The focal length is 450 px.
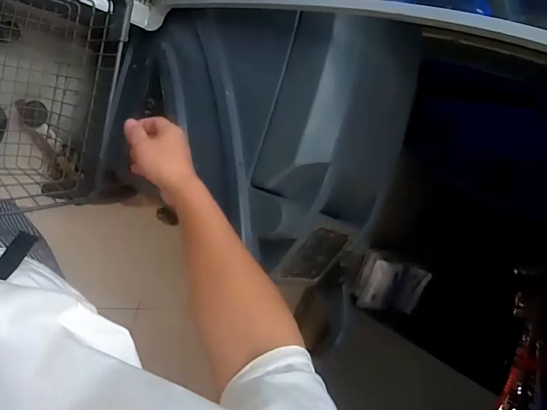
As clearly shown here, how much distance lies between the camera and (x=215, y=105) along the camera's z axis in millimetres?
867

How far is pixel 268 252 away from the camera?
0.822 metres

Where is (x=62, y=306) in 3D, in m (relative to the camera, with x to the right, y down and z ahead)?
(-0.192, 0.096, 0.379)

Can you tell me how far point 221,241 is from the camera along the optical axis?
0.471 metres

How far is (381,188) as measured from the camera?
39.35 inches

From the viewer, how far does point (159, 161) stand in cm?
52.3

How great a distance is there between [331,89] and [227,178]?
0.248 metres

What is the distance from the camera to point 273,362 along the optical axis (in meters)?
0.391

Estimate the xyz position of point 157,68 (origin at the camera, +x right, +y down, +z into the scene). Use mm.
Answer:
(-246, -307, 960)

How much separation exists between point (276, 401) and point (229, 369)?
0.296 ft

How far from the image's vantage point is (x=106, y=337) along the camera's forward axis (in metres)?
0.396

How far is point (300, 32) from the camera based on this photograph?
0.820 m

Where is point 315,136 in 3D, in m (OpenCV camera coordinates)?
(0.076, -0.116, 0.786)

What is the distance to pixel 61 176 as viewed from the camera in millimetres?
1194
